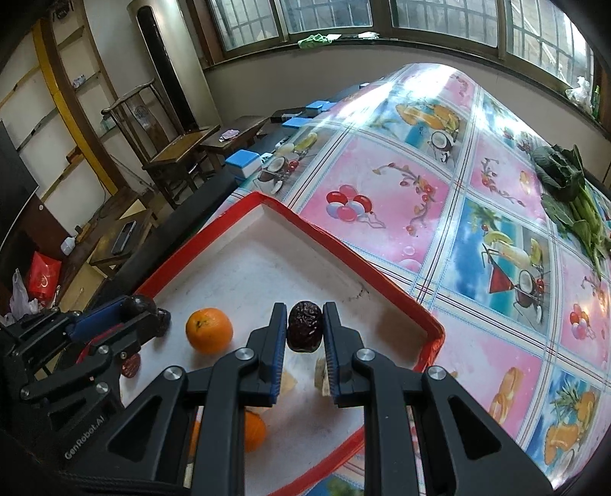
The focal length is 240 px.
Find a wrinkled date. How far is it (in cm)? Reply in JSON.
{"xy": [304, 331], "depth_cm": 11.1}
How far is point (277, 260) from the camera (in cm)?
20.3
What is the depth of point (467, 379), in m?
0.120
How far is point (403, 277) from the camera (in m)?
0.181
